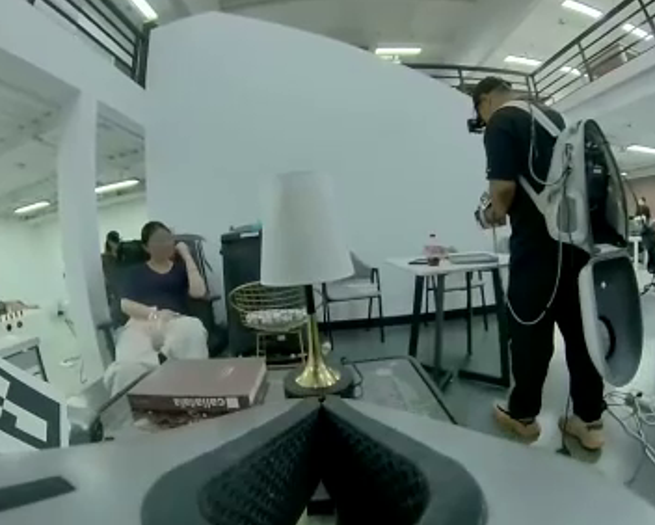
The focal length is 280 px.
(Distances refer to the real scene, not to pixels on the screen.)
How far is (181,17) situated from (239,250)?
519.1 cm

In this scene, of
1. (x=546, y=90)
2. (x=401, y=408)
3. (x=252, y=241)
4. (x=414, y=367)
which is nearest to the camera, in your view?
(x=401, y=408)

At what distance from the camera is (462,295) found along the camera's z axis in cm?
268.3

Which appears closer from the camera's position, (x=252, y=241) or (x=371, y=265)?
(x=252, y=241)

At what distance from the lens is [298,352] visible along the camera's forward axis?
6.009ft

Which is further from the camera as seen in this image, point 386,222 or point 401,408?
point 386,222

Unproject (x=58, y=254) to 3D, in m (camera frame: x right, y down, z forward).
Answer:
(-6.131, -0.189, 4.942)

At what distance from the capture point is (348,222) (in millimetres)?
2581

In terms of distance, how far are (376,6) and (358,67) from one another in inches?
167.03

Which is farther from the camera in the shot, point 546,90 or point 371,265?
point 546,90

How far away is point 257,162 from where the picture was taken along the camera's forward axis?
251.8 centimetres

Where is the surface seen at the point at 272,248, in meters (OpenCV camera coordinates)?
(-0.083, -0.021, 0.419)

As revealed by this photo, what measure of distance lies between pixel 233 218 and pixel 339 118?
1380 mm

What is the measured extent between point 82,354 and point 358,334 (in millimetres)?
2349

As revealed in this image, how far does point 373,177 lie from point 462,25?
5966 mm

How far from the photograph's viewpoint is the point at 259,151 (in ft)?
8.228

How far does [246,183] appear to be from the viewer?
2537 millimetres

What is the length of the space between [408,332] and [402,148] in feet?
5.610

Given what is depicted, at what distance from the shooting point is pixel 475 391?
139.8cm

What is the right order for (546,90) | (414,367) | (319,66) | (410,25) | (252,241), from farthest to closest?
(410,25)
(546,90)
(319,66)
(252,241)
(414,367)

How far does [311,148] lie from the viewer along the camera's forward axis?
2.509m

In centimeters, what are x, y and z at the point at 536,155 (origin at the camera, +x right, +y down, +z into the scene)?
(71.6, -36.4, 80.7)

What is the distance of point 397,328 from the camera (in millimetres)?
2564
